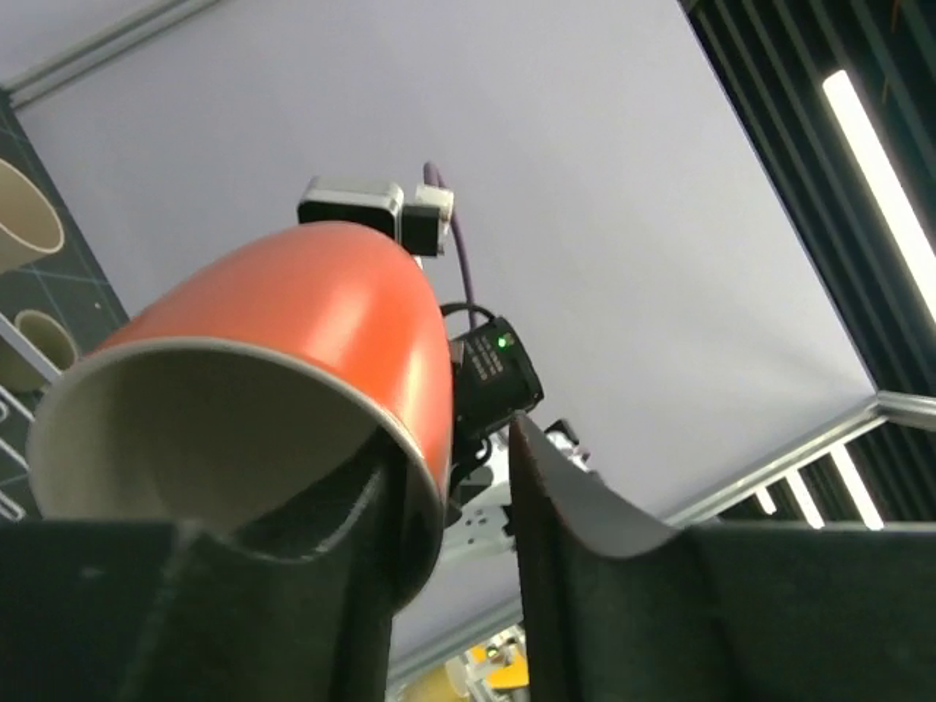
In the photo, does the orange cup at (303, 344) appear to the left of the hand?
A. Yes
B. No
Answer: A. Yes
